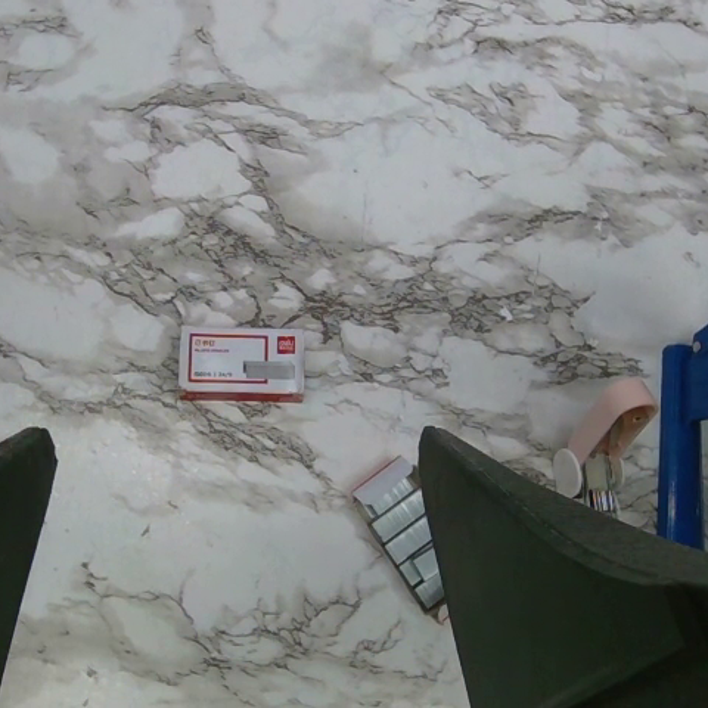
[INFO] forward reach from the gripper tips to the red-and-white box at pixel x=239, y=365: 13.9 centimeters
